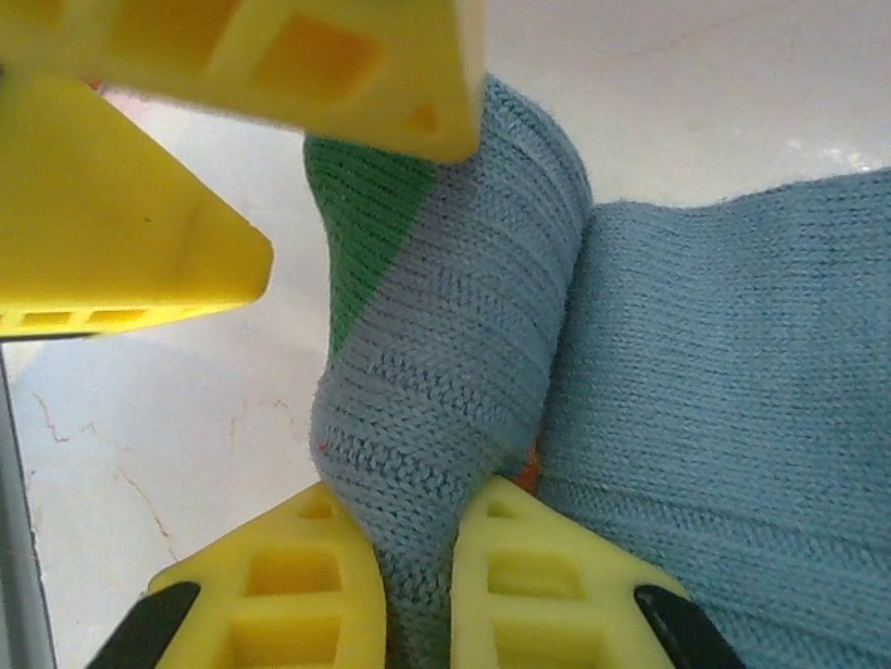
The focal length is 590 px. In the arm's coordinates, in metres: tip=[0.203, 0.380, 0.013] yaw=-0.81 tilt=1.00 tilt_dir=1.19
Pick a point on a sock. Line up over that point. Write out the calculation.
Sock: at (454, 257)
Spot straight below the gripper: (450, 523)
Gap right in the picture: about 0.022 m
Gap up in the picture: about 0.030 m
Picture right, in the arm's axes = (cos(yaw), sin(yaw)) = (cos(-0.81), sin(-0.81)) = (0.689, -0.724)
Picture up, in the arm's axes = (-sin(yaw), cos(yaw)) = (0.724, 0.689)
Move = gap right * picture right + gap up * picture up = 0.022 * (0.689, -0.724) + 0.030 * (0.724, 0.689) = (0.037, 0.005) m
Goal = tip + move = (0.203, 0.380) + (0.037, 0.005) = (0.240, 0.385) m
Length of the move = sqrt(0.037^2 + 0.005^2) = 0.037 m
Lined up before the move (within 0.02 m)? 0.037 >= 0.02, so no
